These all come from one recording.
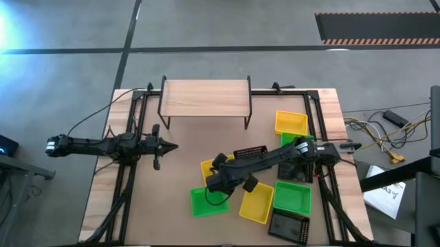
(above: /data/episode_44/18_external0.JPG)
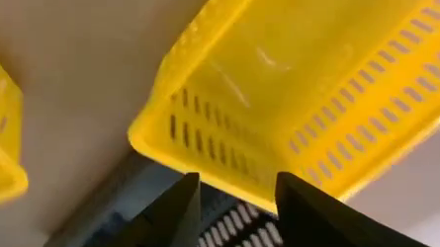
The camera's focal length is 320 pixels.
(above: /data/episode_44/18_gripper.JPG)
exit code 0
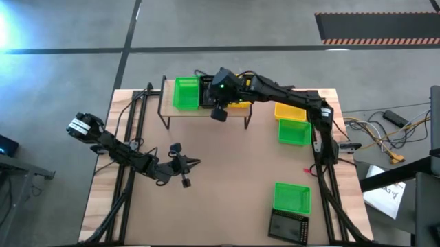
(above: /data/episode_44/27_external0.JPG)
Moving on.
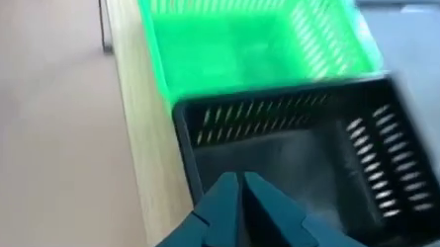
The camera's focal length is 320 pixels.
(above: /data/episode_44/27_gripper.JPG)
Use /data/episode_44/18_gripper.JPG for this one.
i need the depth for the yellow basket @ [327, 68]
The yellow basket @ [327, 68] lies at roughly 183 mm from the camera.
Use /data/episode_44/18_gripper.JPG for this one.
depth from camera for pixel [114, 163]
Seen from the camera, pixel [114, 163] lies at a depth of 202 mm.
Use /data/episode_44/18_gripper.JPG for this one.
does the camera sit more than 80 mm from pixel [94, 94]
yes
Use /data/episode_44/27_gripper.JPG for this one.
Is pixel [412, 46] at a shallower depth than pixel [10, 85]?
no
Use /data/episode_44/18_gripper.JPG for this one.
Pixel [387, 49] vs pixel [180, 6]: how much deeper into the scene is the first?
The distance from the camera to pixel [387, 49] exceeds that to pixel [180, 6] by 26 mm.
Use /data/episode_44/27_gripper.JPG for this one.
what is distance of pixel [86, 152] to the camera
Pixel [86, 152] sits 353 mm from the camera.
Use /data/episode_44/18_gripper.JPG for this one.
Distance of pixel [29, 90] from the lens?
The camera's distance to pixel [29, 90] comes out to 166 mm.
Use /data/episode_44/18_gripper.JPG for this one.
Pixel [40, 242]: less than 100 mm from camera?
no
